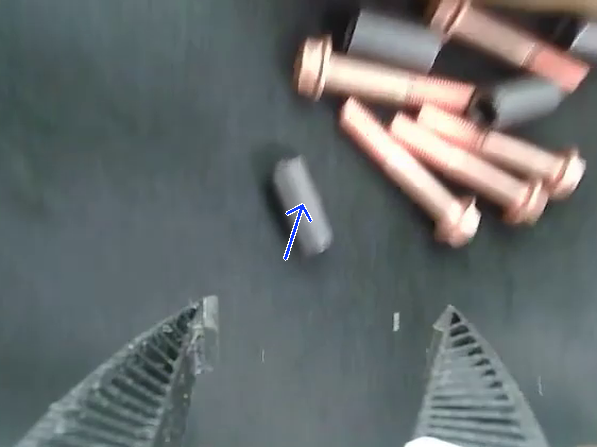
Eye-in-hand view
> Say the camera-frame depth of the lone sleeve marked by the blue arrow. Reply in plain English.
The range from the camera to the lone sleeve marked by the blue arrow is 19.0 cm.
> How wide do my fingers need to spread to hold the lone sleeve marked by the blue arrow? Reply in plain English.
The span of the lone sleeve marked by the blue arrow from edge to edge is 1.5 cm.
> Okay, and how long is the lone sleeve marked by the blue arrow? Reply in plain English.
The length of the lone sleeve marked by the blue arrow is about 4.1 cm.
